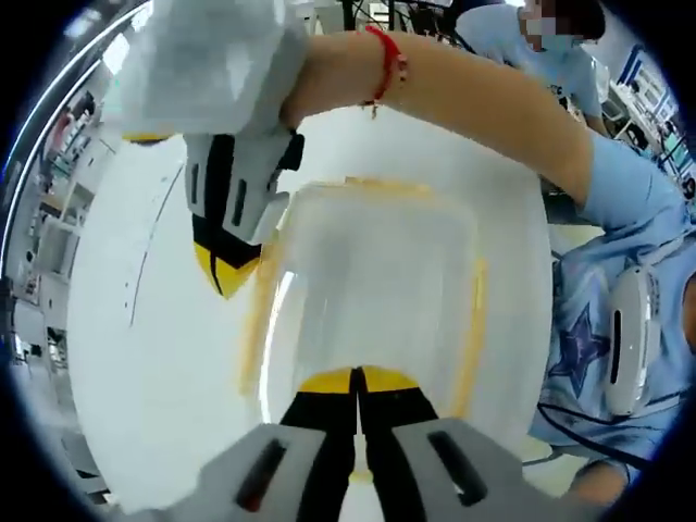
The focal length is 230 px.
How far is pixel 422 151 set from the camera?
25.4cm

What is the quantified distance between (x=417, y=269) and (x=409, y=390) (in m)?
0.151

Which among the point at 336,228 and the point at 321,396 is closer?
the point at 321,396

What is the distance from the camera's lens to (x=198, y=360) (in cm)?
20.5

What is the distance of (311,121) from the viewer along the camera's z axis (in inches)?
11.32

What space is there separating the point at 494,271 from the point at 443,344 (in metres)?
0.092

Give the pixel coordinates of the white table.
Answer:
(131,360)

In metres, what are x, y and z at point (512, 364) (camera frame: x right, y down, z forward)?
(0.163, 0.108, 0.176)

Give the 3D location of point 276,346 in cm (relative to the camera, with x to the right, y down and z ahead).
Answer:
(-7.6, 8.5, 20.5)

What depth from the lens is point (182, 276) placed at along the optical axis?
237mm

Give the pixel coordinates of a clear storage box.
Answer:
[374,272]

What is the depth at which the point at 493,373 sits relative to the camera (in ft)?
0.580

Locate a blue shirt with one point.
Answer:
(604, 326)

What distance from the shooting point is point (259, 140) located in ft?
0.283

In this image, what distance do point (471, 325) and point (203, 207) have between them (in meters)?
0.239

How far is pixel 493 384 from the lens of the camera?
0.568 feet

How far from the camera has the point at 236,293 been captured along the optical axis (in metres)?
0.224

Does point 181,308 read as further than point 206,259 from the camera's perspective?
Yes

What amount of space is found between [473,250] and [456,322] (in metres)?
0.076
